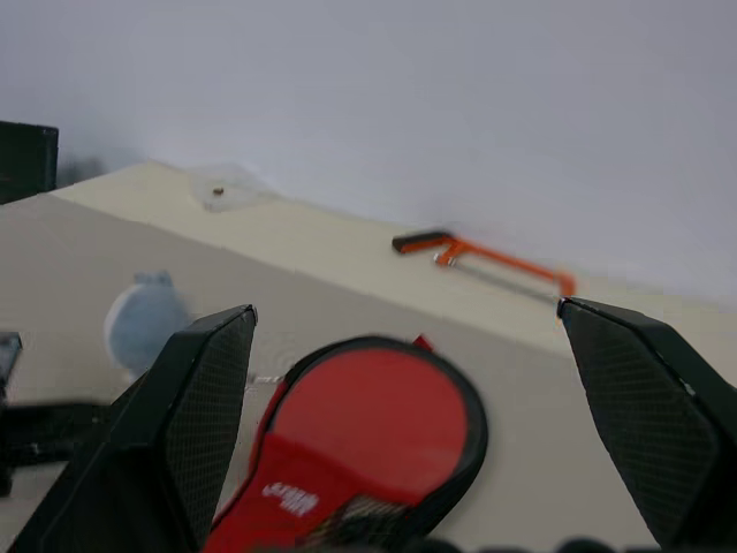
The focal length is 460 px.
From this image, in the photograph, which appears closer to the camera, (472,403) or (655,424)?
(655,424)

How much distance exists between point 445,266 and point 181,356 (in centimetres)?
57.8

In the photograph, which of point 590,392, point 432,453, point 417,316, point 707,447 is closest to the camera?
point 707,447

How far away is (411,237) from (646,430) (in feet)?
1.920

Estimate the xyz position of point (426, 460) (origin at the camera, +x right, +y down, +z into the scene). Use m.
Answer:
(0.047, 0.135, 0.332)

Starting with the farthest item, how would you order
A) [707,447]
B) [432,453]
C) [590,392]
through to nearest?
[432,453] > [590,392] > [707,447]

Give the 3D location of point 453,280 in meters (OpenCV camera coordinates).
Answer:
(0.120, 0.005, 0.599)

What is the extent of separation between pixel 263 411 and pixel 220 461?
12.18 inches

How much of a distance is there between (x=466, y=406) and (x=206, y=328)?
338 millimetres

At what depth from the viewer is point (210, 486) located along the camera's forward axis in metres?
0.074

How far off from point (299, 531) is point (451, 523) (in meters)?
0.106

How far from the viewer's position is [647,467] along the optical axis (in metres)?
0.073

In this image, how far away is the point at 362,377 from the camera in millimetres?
403

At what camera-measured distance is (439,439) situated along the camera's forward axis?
350 mm

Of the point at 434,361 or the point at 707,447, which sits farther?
the point at 434,361

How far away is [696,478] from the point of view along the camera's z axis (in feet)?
0.205

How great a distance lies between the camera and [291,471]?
12.12 inches

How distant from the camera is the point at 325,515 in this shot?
0.928 ft

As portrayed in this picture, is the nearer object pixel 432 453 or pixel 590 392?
pixel 590 392

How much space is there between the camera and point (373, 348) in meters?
0.436

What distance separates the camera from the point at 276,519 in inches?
10.91

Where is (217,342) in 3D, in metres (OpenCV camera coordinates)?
(-0.025, 0.012, 0.079)
